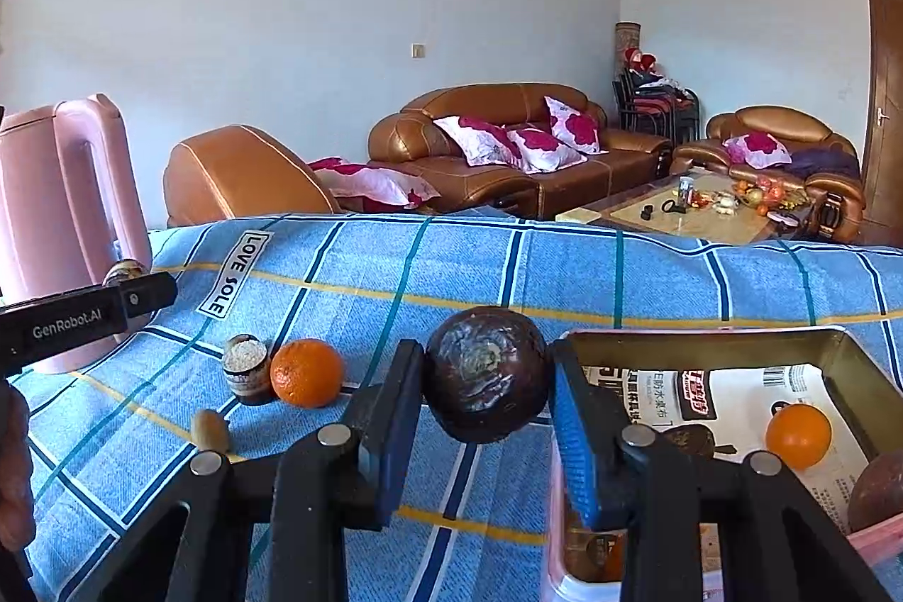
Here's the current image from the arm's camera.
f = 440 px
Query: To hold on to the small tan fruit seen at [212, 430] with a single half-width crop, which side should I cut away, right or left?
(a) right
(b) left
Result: (a)
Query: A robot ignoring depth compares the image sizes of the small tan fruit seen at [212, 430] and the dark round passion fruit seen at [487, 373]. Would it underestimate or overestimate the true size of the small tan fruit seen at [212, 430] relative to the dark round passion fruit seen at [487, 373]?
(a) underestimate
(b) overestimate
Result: (a)
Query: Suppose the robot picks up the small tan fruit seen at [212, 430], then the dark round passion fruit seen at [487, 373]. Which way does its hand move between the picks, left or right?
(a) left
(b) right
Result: (b)
